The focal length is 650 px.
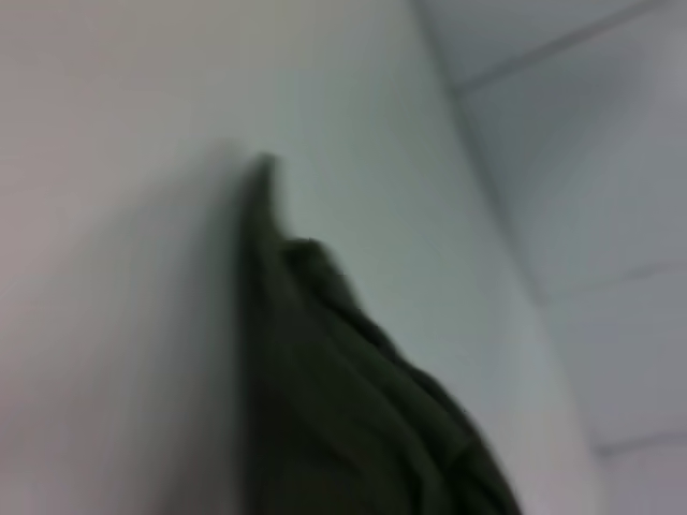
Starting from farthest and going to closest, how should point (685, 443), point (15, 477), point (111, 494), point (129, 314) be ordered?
point (685, 443)
point (129, 314)
point (111, 494)
point (15, 477)

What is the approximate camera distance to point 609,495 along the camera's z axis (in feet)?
3.753

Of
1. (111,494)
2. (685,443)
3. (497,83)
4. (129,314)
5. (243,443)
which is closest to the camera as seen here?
(111,494)

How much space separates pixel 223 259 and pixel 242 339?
0.124 feet

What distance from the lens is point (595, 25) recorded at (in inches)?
31.47

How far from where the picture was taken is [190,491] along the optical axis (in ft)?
0.746

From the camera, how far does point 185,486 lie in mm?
225

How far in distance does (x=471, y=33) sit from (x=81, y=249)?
75.2cm

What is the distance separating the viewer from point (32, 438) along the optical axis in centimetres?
17.7

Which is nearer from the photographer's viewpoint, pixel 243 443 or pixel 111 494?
pixel 111 494

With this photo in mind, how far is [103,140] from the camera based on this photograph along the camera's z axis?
24.6 cm

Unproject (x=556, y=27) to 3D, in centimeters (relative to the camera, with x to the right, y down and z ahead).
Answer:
(27.6, -29.5, 82.9)

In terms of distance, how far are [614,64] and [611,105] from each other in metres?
0.052

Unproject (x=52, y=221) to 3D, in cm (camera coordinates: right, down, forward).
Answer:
(-9.0, -1.3, 20.9)

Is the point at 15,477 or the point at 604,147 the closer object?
the point at 15,477

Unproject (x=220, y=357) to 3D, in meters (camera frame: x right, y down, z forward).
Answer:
(-0.047, 0.039, 0.268)

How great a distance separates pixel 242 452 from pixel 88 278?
0.095m

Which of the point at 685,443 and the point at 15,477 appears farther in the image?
the point at 685,443

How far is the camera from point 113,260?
0.228 meters

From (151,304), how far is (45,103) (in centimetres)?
7.8

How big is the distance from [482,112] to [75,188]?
0.769 meters

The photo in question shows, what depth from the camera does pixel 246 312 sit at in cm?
29.2

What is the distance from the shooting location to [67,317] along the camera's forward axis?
0.201 meters
